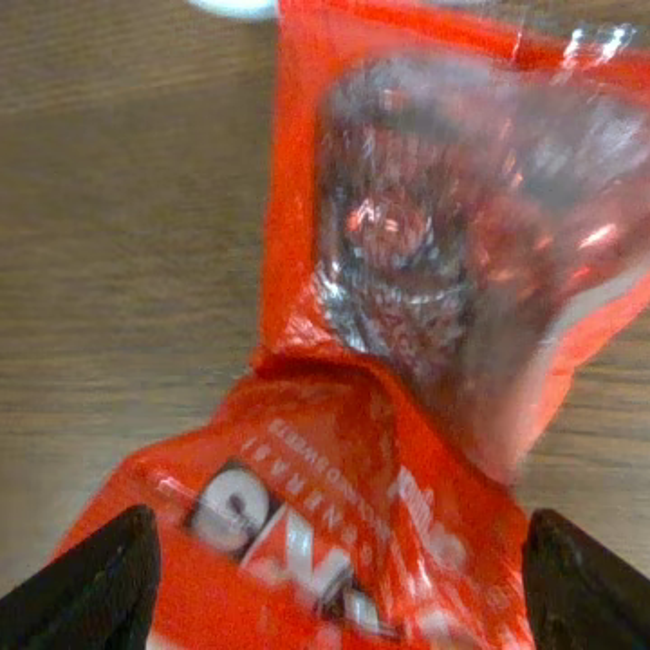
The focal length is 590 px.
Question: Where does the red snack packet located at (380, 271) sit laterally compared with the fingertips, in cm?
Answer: right: 0.8

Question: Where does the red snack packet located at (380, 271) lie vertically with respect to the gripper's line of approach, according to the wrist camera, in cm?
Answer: up: 3.2

